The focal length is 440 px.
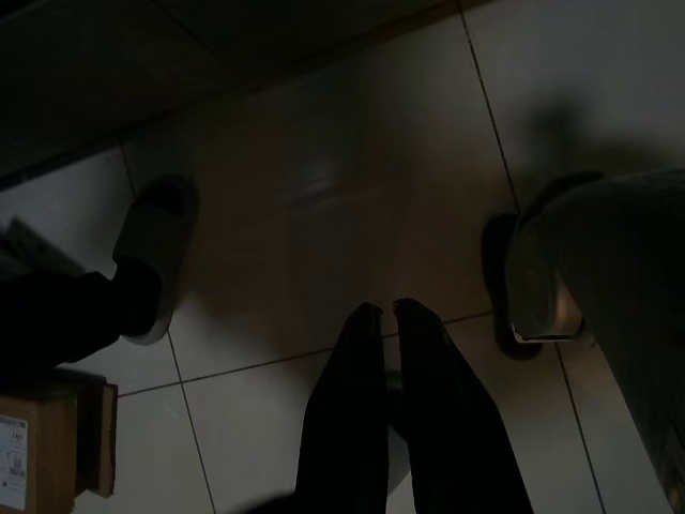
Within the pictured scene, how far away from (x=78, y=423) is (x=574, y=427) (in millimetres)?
775

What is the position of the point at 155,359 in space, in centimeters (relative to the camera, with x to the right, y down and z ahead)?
(-31.0, 16.9, 70.3)

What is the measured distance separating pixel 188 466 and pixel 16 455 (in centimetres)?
26.0

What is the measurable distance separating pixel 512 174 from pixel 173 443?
0.660m

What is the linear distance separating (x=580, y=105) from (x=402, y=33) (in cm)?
25.2

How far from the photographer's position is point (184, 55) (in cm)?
48.8

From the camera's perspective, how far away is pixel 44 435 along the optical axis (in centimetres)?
66.9

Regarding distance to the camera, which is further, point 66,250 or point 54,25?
point 66,250

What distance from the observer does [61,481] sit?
2.280 feet

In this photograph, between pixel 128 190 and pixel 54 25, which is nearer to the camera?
pixel 54 25

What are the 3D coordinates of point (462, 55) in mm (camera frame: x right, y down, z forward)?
(156, -268, 580)

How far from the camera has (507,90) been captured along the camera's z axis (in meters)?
0.566

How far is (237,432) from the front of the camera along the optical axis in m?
0.680

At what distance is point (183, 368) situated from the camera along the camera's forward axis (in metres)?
0.693

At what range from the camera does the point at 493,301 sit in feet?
1.943

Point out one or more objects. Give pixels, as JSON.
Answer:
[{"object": "tiled floor", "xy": [353, 182]}]

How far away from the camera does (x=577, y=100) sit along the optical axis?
1.823ft

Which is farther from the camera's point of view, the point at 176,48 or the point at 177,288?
the point at 177,288
